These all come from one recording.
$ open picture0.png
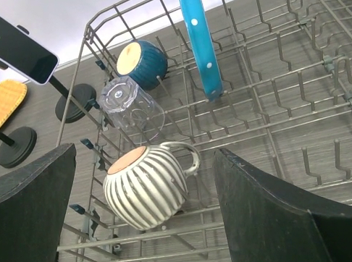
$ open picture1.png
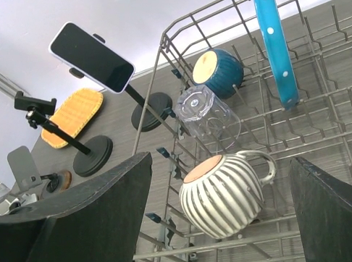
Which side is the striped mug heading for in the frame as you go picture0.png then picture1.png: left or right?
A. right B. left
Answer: A.
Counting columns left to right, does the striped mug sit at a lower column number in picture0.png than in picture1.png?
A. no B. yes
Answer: B.
